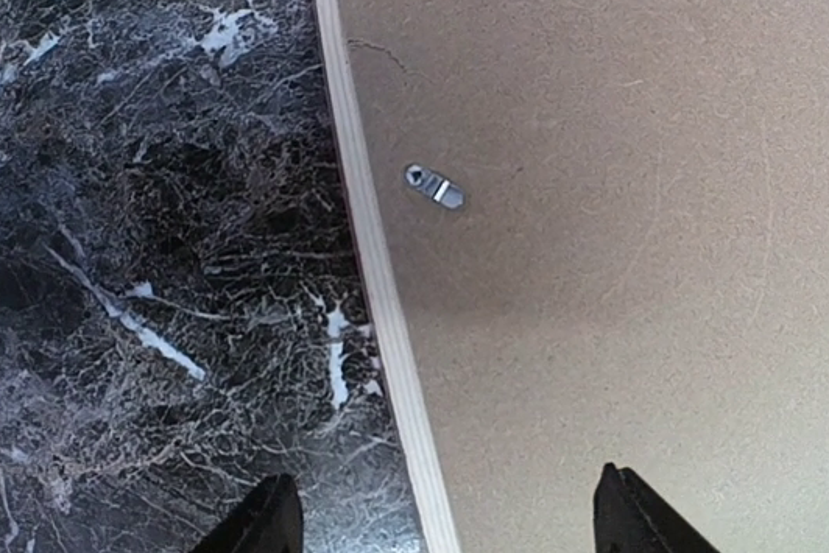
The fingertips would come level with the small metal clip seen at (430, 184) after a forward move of 13.7cm.
